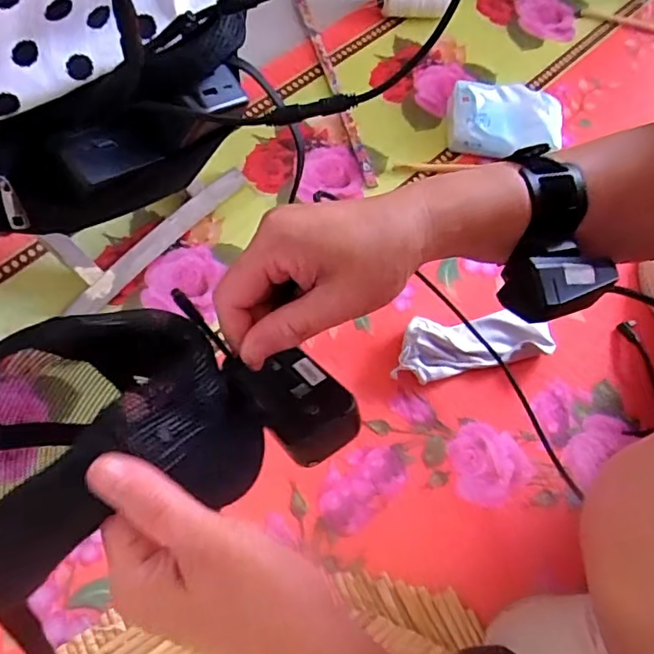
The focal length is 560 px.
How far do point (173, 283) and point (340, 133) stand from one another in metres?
0.306

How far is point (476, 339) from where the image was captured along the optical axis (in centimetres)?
63.5

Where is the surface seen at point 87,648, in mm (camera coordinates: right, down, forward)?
(-204, 273, 477)

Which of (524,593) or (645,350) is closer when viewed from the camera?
(524,593)

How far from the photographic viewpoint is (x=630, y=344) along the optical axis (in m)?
0.628

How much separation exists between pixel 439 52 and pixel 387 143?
0.640ft

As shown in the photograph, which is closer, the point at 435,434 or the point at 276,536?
the point at 276,536

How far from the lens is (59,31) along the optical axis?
1.099ft

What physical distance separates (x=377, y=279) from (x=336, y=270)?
22 millimetres

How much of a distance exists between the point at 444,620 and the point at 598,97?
731 millimetres

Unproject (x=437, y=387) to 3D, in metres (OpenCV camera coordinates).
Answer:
(0.120, 0.066, 0.611)

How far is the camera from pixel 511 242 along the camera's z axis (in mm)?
324

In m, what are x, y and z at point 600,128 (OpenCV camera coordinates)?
(0.389, -0.282, 0.796)

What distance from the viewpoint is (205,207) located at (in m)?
0.677

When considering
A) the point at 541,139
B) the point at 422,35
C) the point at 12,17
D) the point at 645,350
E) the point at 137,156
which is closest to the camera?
the point at 12,17

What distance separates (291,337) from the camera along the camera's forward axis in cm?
28.3

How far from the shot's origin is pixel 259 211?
2.298 feet

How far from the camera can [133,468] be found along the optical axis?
0.224 meters

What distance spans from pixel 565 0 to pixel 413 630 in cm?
93.2

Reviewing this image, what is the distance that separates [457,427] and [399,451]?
7.1 cm

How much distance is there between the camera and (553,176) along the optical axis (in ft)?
1.039

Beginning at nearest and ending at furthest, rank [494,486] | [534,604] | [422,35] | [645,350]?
[534,604] → [494,486] → [645,350] → [422,35]

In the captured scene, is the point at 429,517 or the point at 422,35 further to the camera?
the point at 422,35
